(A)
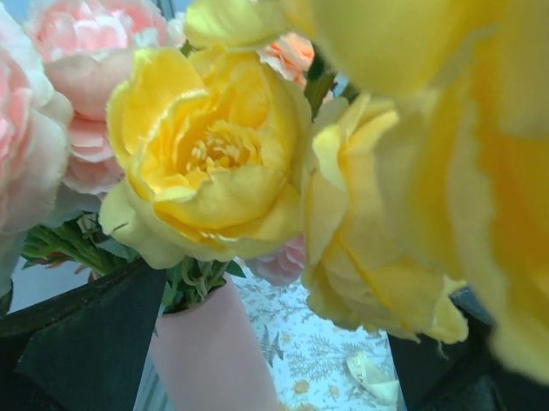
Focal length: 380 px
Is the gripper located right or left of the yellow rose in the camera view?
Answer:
Right.
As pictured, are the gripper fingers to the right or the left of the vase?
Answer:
Right.
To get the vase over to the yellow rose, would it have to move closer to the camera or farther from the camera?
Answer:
Closer.
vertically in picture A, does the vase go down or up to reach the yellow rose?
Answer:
Up.
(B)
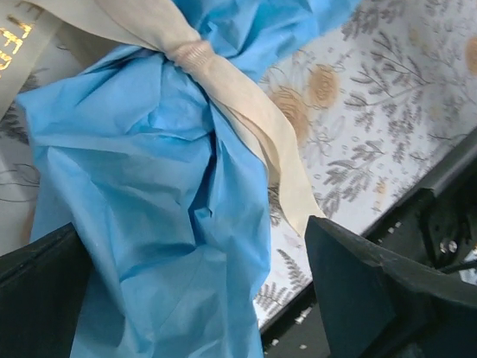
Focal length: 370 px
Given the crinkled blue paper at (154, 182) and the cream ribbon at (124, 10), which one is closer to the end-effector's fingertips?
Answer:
The crinkled blue paper.
